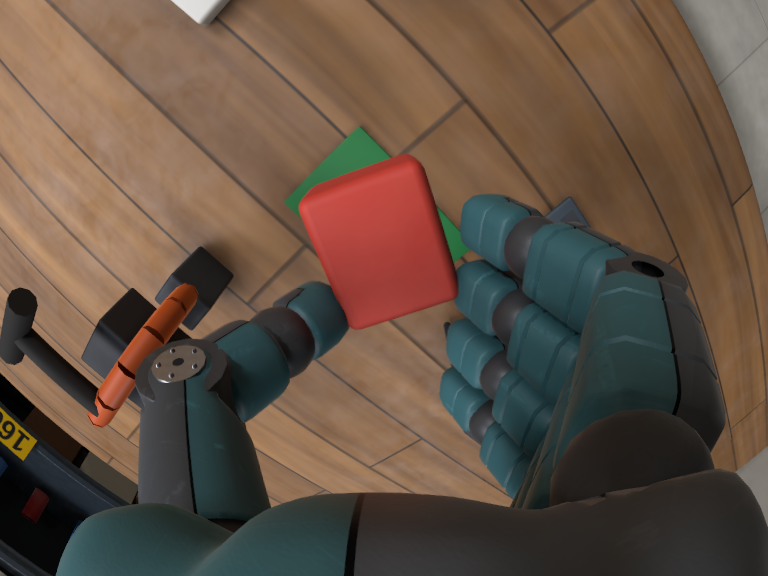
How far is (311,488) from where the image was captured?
20.48 inches

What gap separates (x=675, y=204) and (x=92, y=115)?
0.562 metres

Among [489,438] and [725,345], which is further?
[725,345]

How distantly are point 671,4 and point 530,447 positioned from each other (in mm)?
377

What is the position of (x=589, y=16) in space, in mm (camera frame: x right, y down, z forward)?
(165, -218, 240)

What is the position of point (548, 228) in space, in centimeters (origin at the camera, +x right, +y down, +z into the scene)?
(4.9, -1.8, 11.2)

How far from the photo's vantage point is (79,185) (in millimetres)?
311

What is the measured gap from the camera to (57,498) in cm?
105.5

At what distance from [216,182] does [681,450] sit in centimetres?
34.9

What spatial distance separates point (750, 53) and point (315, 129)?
64.09 inches

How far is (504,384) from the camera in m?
0.140

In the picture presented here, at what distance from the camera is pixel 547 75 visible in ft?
0.878

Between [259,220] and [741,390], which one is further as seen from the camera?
[741,390]

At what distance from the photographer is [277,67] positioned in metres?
0.270

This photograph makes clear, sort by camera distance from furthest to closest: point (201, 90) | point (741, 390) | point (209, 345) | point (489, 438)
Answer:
point (741, 390) > point (201, 90) > point (489, 438) > point (209, 345)

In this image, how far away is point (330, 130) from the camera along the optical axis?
295 millimetres

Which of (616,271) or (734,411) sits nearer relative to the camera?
(616,271)

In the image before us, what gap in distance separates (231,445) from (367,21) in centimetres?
29.0

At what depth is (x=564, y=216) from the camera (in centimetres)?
31.9

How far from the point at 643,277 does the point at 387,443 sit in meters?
0.433

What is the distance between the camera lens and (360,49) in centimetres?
26.4

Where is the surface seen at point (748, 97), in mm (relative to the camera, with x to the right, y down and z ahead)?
(1320, -690, 897)

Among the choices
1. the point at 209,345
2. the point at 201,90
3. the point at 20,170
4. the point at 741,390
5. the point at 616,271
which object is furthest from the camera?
the point at 741,390
